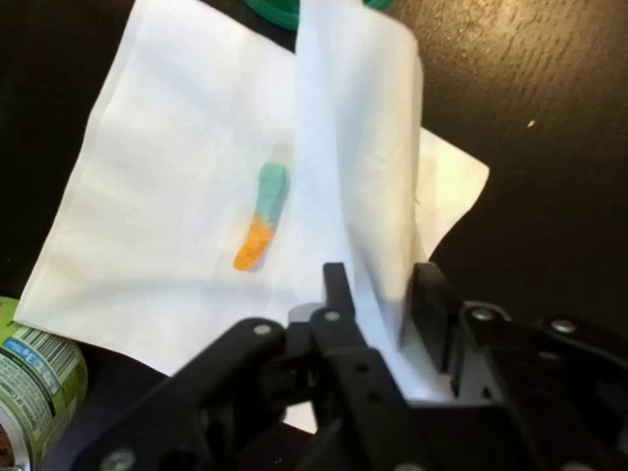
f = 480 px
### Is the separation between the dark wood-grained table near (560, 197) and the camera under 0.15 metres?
No.

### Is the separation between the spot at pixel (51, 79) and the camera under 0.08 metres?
No.

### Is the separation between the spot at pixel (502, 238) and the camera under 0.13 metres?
No.

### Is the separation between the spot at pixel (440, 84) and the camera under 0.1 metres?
No.

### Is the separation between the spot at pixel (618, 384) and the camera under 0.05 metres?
No.

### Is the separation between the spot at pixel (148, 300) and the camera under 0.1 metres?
No.

